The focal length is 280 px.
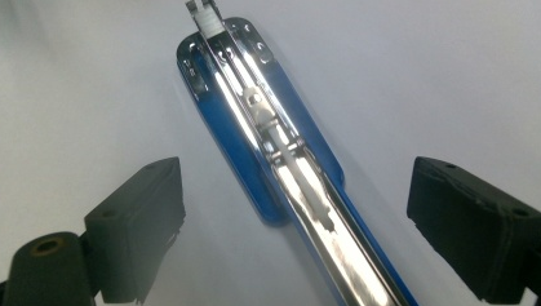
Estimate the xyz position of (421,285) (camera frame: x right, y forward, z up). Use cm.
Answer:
(6.9, 12.7, -6.0)

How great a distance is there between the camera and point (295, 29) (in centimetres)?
19.0

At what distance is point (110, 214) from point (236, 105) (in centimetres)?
9.0

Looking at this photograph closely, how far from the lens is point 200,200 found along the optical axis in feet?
0.505

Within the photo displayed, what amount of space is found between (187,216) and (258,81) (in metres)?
0.081

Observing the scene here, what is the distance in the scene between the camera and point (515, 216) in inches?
2.40

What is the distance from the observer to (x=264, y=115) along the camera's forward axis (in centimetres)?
13.4

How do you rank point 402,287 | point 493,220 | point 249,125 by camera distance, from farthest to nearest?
point 249,125, point 402,287, point 493,220

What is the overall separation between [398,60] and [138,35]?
0.181m

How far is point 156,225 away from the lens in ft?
0.254

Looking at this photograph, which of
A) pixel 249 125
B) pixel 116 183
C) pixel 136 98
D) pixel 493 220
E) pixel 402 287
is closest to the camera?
pixel 493 220

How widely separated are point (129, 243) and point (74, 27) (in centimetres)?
22.8

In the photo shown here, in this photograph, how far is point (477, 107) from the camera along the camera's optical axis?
0.154 m

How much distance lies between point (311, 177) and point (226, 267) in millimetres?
65

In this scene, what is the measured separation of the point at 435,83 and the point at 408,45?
31 mm

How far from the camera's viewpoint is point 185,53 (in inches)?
6.83

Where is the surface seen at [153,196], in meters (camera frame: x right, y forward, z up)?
(-0.031, 0.075, -0.012)

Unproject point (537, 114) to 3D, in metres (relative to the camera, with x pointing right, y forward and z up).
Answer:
(0.142, 0.149, 0.021)

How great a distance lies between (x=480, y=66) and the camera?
16.3 centimetres

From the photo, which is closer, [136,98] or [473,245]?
[473,245]

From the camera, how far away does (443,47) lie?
171 mm

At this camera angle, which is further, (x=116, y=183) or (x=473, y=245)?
(x=116, y=183)
